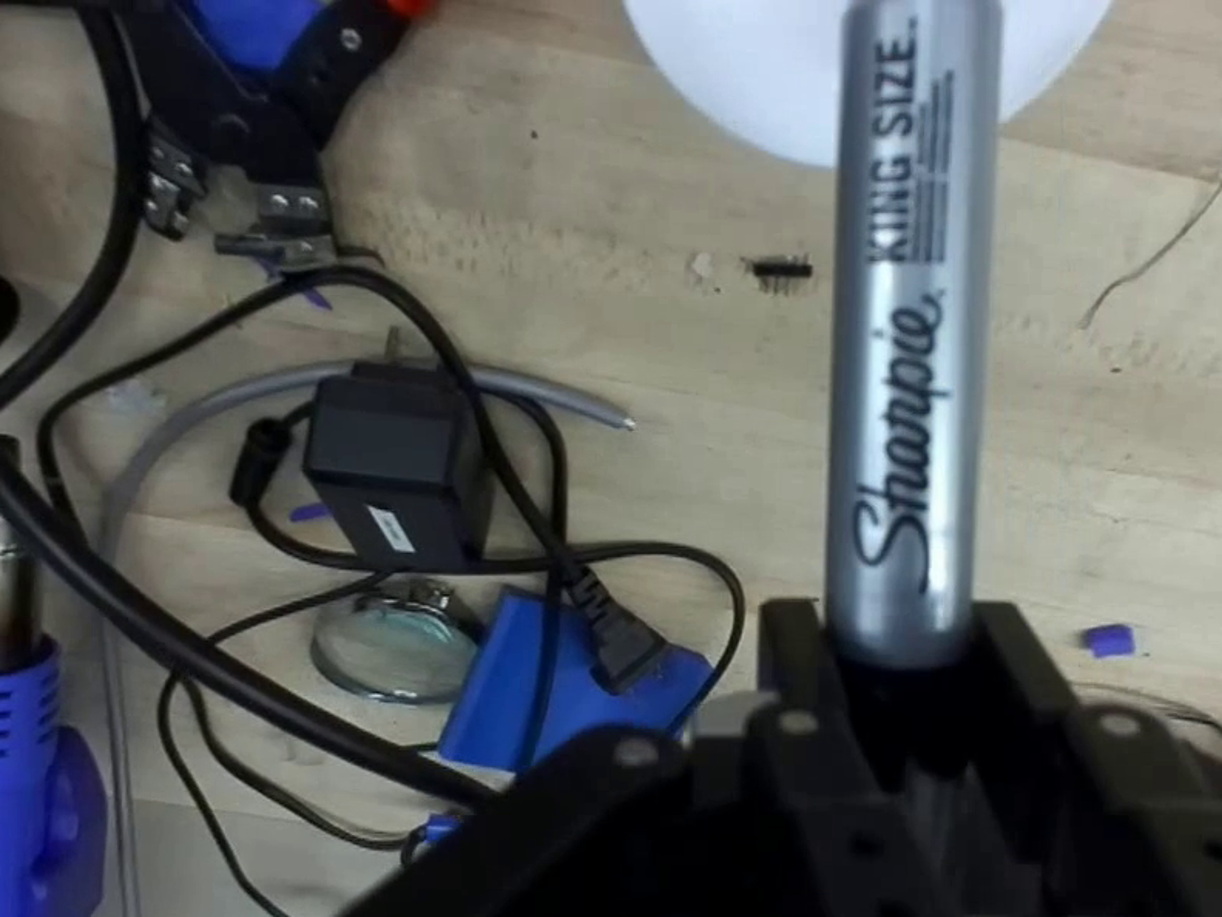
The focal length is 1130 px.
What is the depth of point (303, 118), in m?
0.258
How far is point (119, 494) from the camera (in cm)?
36.4
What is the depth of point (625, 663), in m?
0.381
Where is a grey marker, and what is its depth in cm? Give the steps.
Position in the image: (912, 357)
Edge pixels: (833, 331), (986, 337)
Span in pixels = sqrt((986 - 833)^2 + (337 - 331)^2) = 153 px
Real span ≈ 2.0 cm
Distance from the camera = focal length * real span / span in pixels = 1130 * 2.0 / 153 = 14.8 cm
